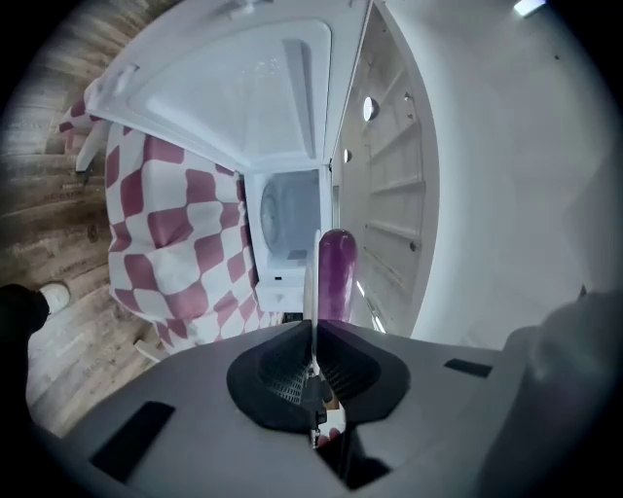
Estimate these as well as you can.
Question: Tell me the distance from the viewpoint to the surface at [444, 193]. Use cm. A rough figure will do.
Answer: 107 centimeters

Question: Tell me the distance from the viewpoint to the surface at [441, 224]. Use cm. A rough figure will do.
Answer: 116 centimeters

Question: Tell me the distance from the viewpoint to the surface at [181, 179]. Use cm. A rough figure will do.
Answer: 18 centimeters

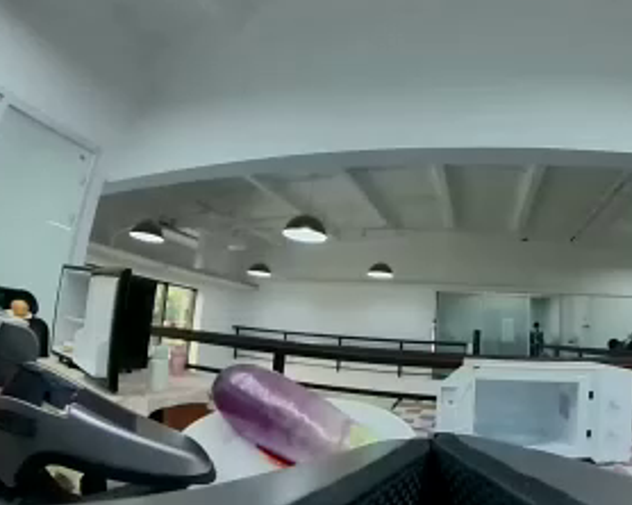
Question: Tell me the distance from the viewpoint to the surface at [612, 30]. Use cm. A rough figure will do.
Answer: 142 centimeters

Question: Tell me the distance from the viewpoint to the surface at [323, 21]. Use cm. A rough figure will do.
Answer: 229 centimeters

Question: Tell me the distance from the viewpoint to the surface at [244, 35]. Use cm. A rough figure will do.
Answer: 261 centimeters

